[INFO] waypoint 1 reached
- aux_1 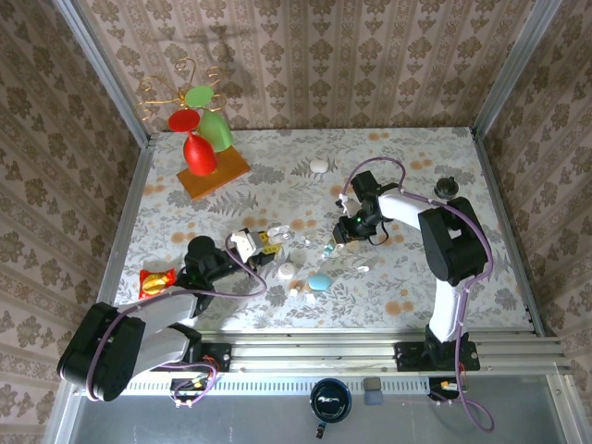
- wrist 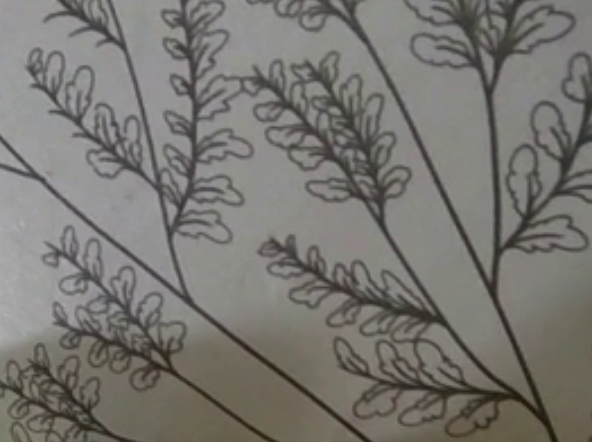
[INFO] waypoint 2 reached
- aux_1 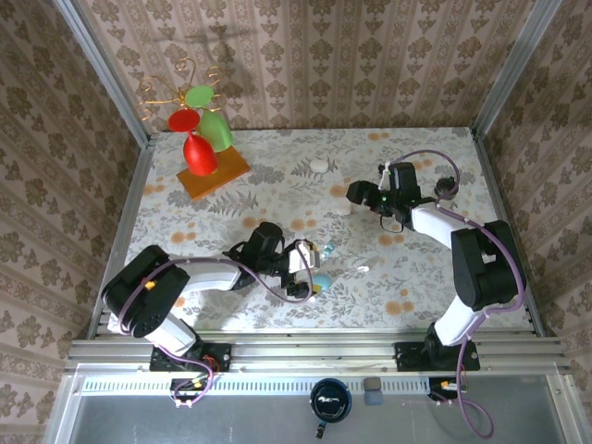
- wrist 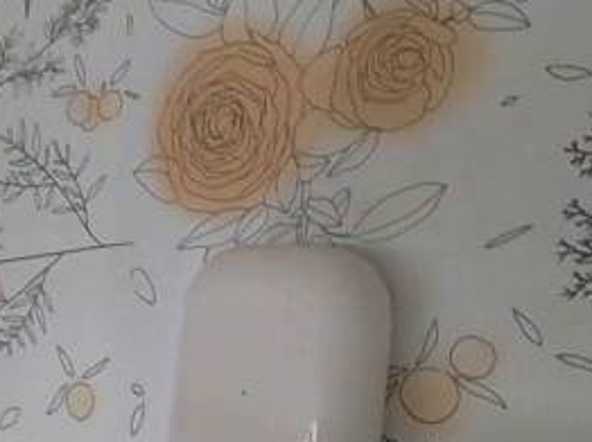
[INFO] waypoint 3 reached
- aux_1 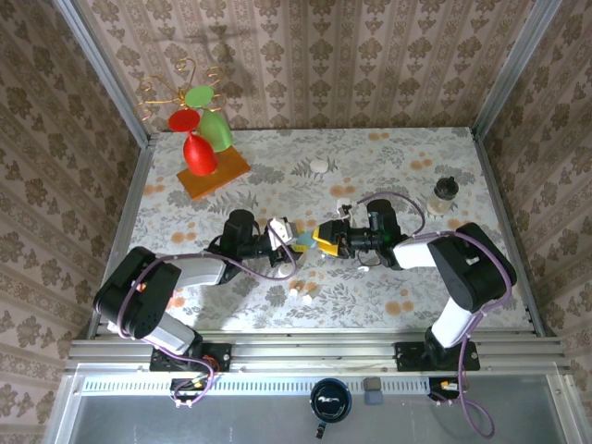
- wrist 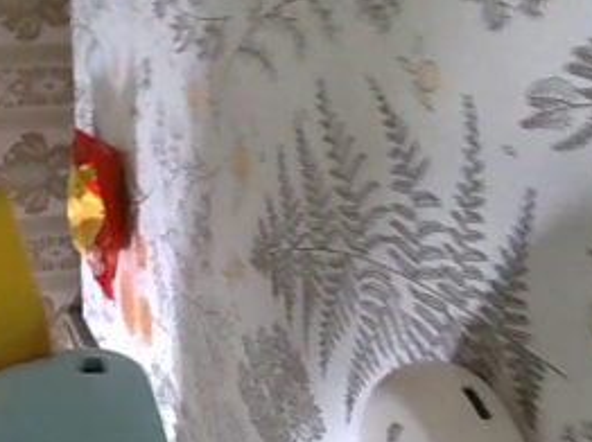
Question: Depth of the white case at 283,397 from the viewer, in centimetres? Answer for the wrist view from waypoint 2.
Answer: Looking through the camera, the white case at 283,397 is about 16.4cm away.

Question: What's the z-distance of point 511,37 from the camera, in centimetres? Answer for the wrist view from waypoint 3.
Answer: The distance between the lens and point 511,37 is 18.7cm.

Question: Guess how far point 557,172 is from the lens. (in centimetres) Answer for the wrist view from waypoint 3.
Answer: The depth of point 557,172 is 17.8cm.

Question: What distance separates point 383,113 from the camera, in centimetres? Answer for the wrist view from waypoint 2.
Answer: The camera sees point 383,113 at a depth of 18.9cm.

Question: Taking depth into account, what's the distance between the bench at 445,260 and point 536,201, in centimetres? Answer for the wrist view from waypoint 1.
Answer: Between the bench at 445,260 and point 536,201, the distance is 0.9cm.

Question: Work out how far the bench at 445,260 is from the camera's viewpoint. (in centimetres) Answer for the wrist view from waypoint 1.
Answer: Seen from the camera, the bench at 445,260 lies at a depth of 8.2cm.

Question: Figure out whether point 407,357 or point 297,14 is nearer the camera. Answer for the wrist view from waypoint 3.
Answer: Of point 297,14 and point 407,357, the shallower in depth is point 407,357.

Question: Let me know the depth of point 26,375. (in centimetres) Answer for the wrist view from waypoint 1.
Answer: The depth of point 26,375 is 10.0cm.

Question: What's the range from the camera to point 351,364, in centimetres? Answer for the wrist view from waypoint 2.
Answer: Point 351,364 appears at a camera distance of 16.5cm.

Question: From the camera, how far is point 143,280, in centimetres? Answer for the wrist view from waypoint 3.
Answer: The range from the camera to point 143,280 is 48.2cm.

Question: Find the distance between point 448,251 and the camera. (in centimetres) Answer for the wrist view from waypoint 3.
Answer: Point 448,251 sits 21.3cm from the camera.

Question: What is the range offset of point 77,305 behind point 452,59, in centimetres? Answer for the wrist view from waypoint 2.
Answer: The front-to-back separation from point 452,59 back to point 77,305 is 3.8cm.

